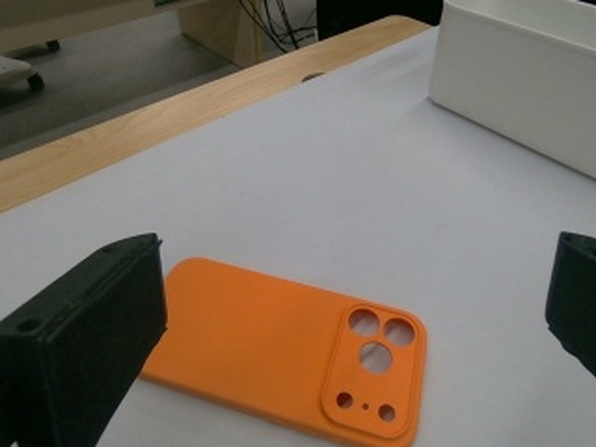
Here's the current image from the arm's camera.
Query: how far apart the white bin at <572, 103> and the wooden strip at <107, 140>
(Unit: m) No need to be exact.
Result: Straight line: 0.40m.
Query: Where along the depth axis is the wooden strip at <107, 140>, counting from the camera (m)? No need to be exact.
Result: 0.38m, roughly.
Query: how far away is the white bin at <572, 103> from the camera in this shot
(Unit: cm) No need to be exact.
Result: The depth is 30cm.
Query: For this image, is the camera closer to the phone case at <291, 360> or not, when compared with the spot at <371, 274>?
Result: Yes.
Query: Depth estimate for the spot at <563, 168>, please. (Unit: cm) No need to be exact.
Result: Roughly 33cm from the viewpoint.
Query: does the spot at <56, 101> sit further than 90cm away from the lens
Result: Yes.
